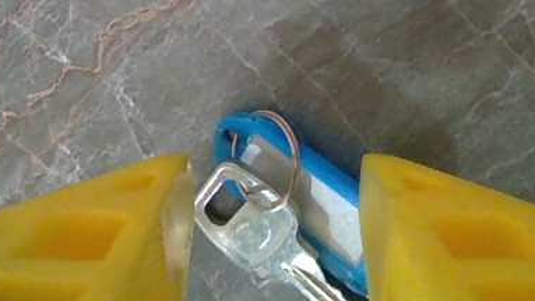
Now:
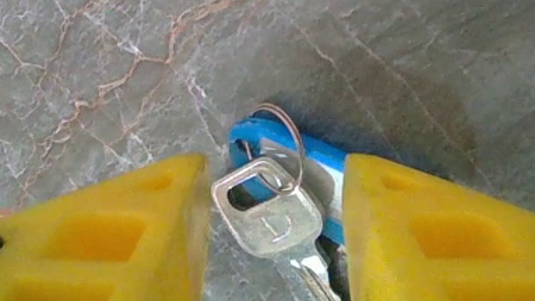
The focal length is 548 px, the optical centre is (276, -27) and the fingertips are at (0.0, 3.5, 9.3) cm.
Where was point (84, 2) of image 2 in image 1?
[13, 10]
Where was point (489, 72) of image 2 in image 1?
[403, 80]
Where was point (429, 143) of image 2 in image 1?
[348, 149]
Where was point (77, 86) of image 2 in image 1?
[5, 96]
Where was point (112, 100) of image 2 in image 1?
[40, 110]
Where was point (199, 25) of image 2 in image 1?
[127, 34]
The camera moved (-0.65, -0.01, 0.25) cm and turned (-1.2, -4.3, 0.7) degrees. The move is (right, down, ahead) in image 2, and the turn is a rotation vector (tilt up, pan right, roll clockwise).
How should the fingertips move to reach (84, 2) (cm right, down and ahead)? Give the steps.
In image 1: (13, 10)
Lens distortion: small, but the shift is too small to rely on once the turn is undone
Estimated depth ≈ 13.2 cm
Right of the camera = (x - centre x) · depth / focal length = (84 - 276) · 13.2 / 548 = -4.6 cm
Down from the camera = (y - centre y) · depth / focal length = (2 - (-27)) · 13.2 / 548 = 0.7 cm
Offset = (right, down, depth) - fingertips = (-4.6, 0.7, 13.2) - (0.0, 3.5, 9.3) = (-4.6, -2.8, 3.9) cm
Between the fingers? no
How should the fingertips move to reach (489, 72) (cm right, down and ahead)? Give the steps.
In image 1: (403, 80)
Lens distortion: small
With the camera's turn undone = (403, 80) rotated by (1.2, 4.3, -0.7) degrees = (448, 68)
Shift in x = 448 - 489 = -41 px
Pixels from centre = 448 - 276 = 172 px
Depth = (focal length · move right - pixels from centre · move ahead) / shift = (548 · (-0.65) - 172 · 0.25) / (-41) = (-356.2 - 43) / (-41) = -399.2 / (-41) = 9.7 cm
Right of the camera = (x - centre x) · depth / focal length = (489 - 276) · 9.7 / 548 = 3.8 cm
Down from the camera = (y - centre y) · depth / focal length = (72 - (-27)) · 9.7 / 548 = 1.8 cm
Offset = (right, down, depth) - fingertips = (3.8, 1.8, 9.7) - (0.0, 3.5, 9.3) = (3.8, -1.7, 0.4) cm
Between the fingers? maybe
